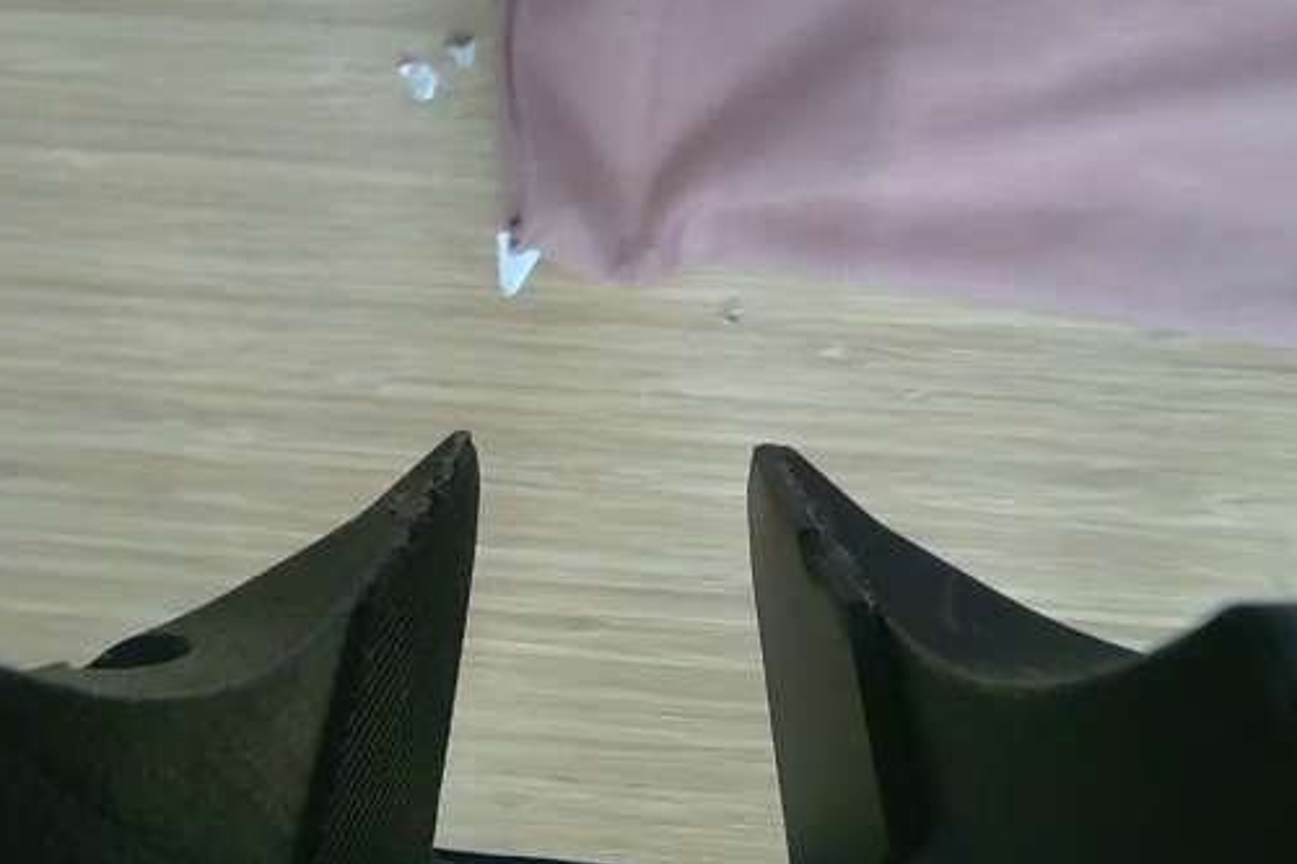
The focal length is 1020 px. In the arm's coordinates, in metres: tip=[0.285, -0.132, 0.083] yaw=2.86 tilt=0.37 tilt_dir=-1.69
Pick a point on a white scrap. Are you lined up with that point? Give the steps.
White scrap: pixel (517, 263)
Where the gripper would land: (644, 248)
Gap right in the image ~ -0.027 m
Gap up in the image ~ -0.005 m
Image right, in the arm's axes = (cos(yaw), sin(yaw)) = (cos(2.86), sin(2.86)) = (-0.961, 0.278)
Image up, in the arm's axes = (-sin(yaw), cos(yaw)) = (-0.278, -0.961)
Move = gap right * image right + gap up * image up = -0.027 * (-0.961, 0.278) + (-0.005) * (-0.278, -0.961) = (0.027, -0.003) m
New position = tip + move = (0.285, -0.132) + (0.027, -0.003) = (0.312, -0.135) m
Distance to move = sqrt(0.027**2 + (-0.003)**2) = 0.027 m
Lined up (within 0.02 m)? 0.027 >= 0.02, so no
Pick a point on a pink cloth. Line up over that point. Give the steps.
Pink cloth: pixel (1031, 3)
Where the gripper would land: (644, 248)
Gap right in the image ~ 0.069 m
Gap up in the image ~ 0.052 m
Image right, in the arm's axes = (cos(yaw), sin(yaw)) = (cos(2.86), sin(2.86)) = (-0.961, 0.278)
Image up, in the arm's axes = (-sin(yaw), cos(yaw)) = (-0.278, -0.961)
Move = gap right * image right + gap up * image up = 0.069 * (-0.961, 0.278) + 0.052 * (-0.278, -0.961) = (-0.081, -0.031) m
New position = tip + move = (0.285, -0.132) + (-0.081, -0.031) = (0.204, -0.163) m
Distance to move = sqrt((-0.081)**2 + (-0.031)**2) = 0.087 m
Lined up before moving (within 0.02 m)? 0.087 >= 0.02, so no
